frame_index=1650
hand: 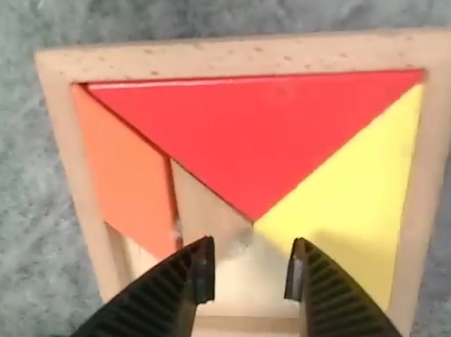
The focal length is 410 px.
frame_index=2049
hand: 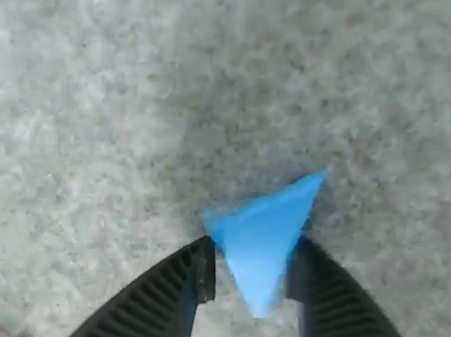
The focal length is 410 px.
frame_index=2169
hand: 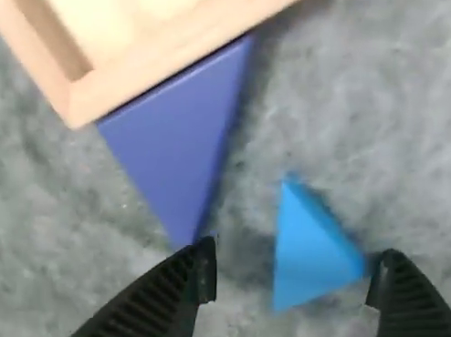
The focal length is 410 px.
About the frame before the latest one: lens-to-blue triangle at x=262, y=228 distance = 10.4 cm
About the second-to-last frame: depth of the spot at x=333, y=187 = 10.8 cm
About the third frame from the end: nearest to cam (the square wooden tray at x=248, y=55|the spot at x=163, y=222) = the square wooden tray at x=248, y=55
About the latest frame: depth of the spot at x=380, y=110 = 10.1 cm
